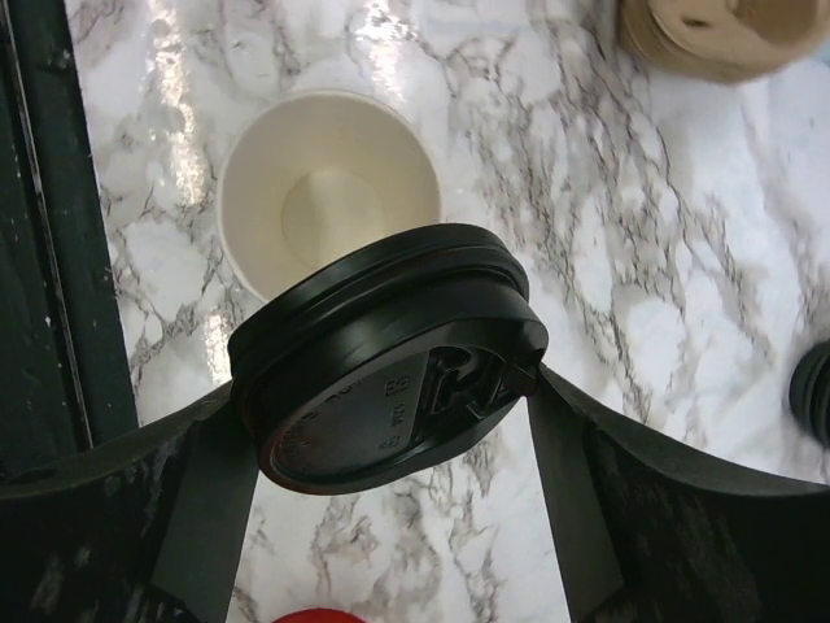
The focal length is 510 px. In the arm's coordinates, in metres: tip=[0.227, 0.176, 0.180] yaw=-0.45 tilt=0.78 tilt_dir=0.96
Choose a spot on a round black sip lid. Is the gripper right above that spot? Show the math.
Round black sip lid: pixel (372, 373)
Spot straight below the gripper: (397, 381)
Offset right in the picture ~ -0.010 m
Offset up in the picture ~ 0.013 m
Picture right, in the arm's axes = (cos(yaw), sin(yaw)) = (cos(-0.45), sin(-0.45)) = (0.900, -0.435)
Picture up, in the arm's axes = (-sin(yaw), cos(yaw)) = (0.435, 0.900)
Move = offset right * picture right + offset up * picture up = -0.010 * (0.900, -0.435) + 0.013 * (0.435, 0.900) = (-0.003, 0.016) m
Target = tip + move = (0.227, 0.176) + (-0.003, 0.016) = (0.224, 0.192) m
Distance to move = sqrt((-0.003)**2 + 0.016**2) = 0.016 m
Lined up (within 0.02 m)? 0.016 < 0.02, so yes
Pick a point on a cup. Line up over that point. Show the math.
Cup: pixel (330, 174)
Spot straight below the gripper: (397, 381)
Offset right in the picture ~ -0.020 m
Offset up in the picture ~ 0.087 m
Picture right, in the arm's axes = (cos(yaw), sin(yaw)) = (cos(-0.45), sin(-0.45)) = (0.900, -0.435)
Picture up, in the arm's axes = (-sin(yaw), cos(yaw)) = (0.435, 0.900)
Move = offset right * picture right + offset up * picture up = -0.020 * (0.900, -0.435) + 0.087 * (0.435, 0.900) = (0.020, 0.087) m
Target = tip + move = (0.227, 0.176) + (0.020, 0.087) = (0.247, 0.263) m
Distance to move = sqrt(0.020**2 + 0.087**2) = 0.089 m
Lined up before the move (within 0.02 m)? 0.089 >= 0.02, so no
